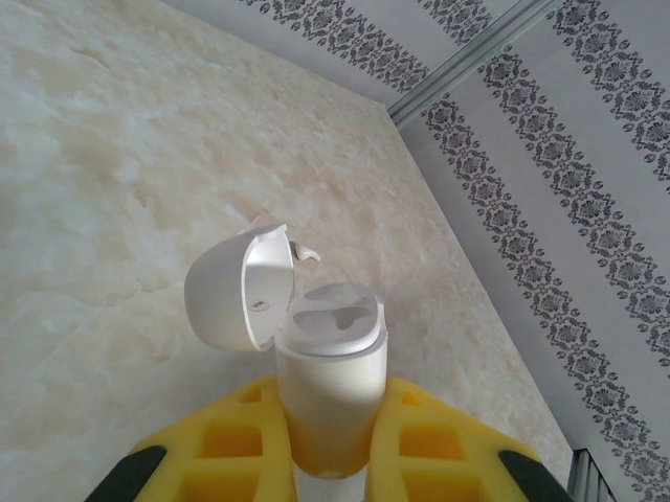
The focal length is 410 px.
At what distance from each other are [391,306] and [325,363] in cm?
40.4

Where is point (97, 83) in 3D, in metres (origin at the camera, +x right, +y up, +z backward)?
(-0.172, 0.128, -0.305)

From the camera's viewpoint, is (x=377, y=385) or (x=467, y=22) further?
(x=467, y=22)

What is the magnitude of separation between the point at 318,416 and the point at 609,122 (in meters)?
0.798

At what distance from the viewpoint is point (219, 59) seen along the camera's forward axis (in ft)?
1.470

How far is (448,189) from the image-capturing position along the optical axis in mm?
835

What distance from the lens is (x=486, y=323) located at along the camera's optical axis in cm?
65.6

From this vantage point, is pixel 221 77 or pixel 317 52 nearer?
pixel 221 77

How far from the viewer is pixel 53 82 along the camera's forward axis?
0.910ft

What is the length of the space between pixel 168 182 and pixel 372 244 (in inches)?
10.36

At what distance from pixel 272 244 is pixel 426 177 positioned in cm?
80.4

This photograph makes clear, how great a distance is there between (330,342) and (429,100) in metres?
0.857

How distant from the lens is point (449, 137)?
0.827m

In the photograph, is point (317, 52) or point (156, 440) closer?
point (156, 440)

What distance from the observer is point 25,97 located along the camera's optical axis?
25.6 centimetres

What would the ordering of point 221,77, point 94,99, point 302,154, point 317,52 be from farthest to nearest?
point 317,52 > point 302,154 > point 221,77 > point 94,99

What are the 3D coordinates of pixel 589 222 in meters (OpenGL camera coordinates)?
(0.448, 0.055, -0.697)

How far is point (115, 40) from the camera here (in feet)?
1.117

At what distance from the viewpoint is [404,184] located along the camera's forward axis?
2.262 ft

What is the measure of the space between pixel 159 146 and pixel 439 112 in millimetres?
659

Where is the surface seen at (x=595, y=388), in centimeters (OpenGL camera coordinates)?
(46.4, -23.3, -70.8)

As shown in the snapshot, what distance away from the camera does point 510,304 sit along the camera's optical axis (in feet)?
2.558

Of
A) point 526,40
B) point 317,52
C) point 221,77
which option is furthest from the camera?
point 526,40
